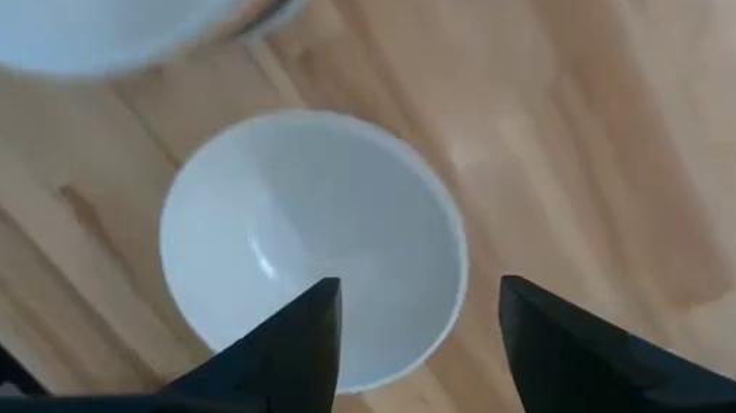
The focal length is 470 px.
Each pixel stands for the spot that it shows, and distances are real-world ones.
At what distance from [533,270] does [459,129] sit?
10.3 centimetres

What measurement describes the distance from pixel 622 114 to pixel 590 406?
0.235 meters

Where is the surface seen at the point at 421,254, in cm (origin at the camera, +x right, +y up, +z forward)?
(2.9, -2.6, 25.6)

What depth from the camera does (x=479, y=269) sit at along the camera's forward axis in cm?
30.2

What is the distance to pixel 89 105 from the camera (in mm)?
299

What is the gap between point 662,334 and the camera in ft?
0.991

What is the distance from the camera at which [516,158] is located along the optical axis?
0.276 metres

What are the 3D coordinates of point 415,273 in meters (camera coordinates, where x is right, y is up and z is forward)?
(0.026, -0.037, 0.262)

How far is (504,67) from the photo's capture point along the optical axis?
0.853 ft

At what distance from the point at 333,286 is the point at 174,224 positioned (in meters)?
0.160

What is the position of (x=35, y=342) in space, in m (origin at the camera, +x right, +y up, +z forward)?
(-0.260, -0.107, 0.373)

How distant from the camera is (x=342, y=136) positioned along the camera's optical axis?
0.723 ft

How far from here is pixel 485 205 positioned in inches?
11.31

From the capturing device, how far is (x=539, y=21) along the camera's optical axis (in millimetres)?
250

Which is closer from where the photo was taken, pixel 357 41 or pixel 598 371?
pixel 598 371

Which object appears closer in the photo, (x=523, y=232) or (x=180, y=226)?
(x=180, y=226)

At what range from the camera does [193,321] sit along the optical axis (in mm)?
248

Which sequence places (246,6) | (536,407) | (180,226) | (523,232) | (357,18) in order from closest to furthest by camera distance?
(536,407)
(246,6)
(180,226)
(357,18)
(523,232)

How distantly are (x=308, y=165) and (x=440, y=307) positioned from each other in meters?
0.109

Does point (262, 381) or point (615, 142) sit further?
point (615, 142)

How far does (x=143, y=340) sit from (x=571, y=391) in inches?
14.03

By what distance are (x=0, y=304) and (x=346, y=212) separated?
0.285 metres

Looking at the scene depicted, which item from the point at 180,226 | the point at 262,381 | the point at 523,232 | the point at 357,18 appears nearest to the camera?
the point at 262,381
